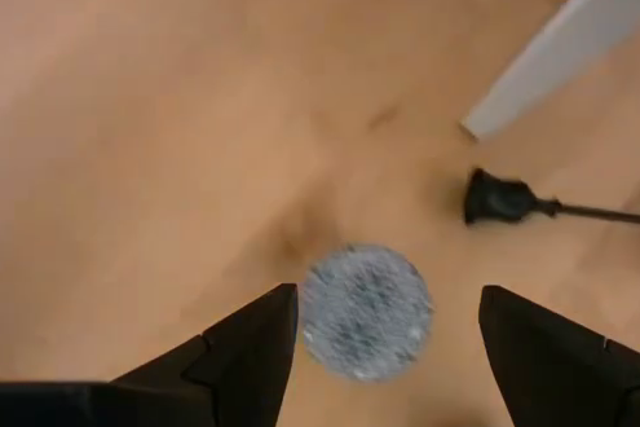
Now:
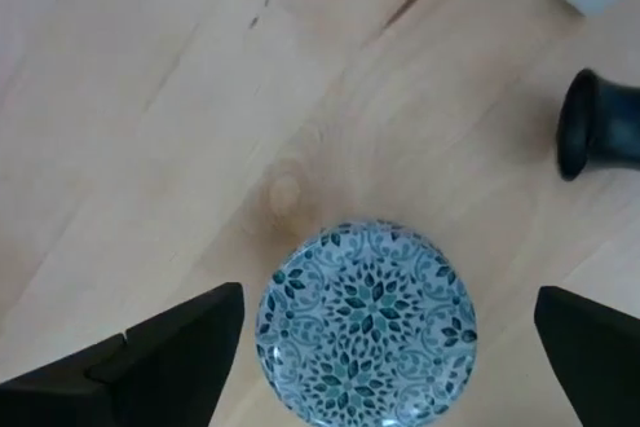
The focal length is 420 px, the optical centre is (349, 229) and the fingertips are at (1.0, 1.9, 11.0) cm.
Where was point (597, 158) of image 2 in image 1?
[483, 214]
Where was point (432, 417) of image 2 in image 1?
[406, 363]
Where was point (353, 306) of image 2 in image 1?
[361, 290]
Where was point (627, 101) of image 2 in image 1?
[497, 185]
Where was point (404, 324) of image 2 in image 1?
[390, 301]
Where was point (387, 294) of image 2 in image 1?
[381, 282]
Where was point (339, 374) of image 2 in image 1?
[350, 332]
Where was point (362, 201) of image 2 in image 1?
[346, 232]
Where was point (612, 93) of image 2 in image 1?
[489, 180]
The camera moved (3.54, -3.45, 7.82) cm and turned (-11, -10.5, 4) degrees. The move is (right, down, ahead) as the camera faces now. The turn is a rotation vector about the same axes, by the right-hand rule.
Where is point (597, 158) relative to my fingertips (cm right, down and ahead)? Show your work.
In image 1: (483, 214)
Lens distortion: small
With the camera's turn undone = (483, 214) rotated by (11, 10.5, -4) degrees = (575, 113)
Parallax in y = 113 - 158 = -45 px
Pixels from centre = 113 - 229 = -116 px
Depth = (focal length * move down - pixels from centre * move ahead) / parallax = (420 * (-3.45) - (-116) * 7.82) / (-45) = (-1449 - (-907.12)) / (-45) = -541.88 / (-45) = 12.0 cm
Right of the camera = (x - centre x) * depth / focal length = (597 - 349) * 12.0 / 420 = 7.1 cm
Down from the camera = (y - centre y) * depth / focal length = (158 - 229) * 12.0 / 420 = -2.0 cm
Offset = (right, down, depth) - fingertips = (7.1, -2.0, 12.0) - (1.0, 1.9, 11.0) = (6.1, -3.9, 1.0) cm
Between the fingers? no
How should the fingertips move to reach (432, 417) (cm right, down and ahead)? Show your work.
In image 1: (406, 363)
Lens distortion: small
With the camera's turn undone = (406, 363) rotated by (11, 10.5, -4) degrees = (490, 275)
Parallax in y = 275 - 417 = -142 px
Pixels from centre = 275 - 229 = 46 px
Depth = (focal length * move down - pixels from centre * move ahead) / parallax = (420 * (-3.45) - 46 * 7.82) / (-142) = (-1449 - 359.72) / (-142) = -1808.72 / (-142) = 12.7 cm
Right of the camera = (x - centre x) * depth / focal length = (432 - 349) * 12.7 / 420 = 2.5 cm
Down from the camera = (y - centre y) * depth / focal length = (417 - 229) * 12.7 / 420 = 5.7 cm
Offset = (right, down, depth) - fingertips = (2.5, 5.7, 12.7) - (1.0, 1.9, 11.0) = (1.5, 3.8, 1.7) cm
Between the fingers? no
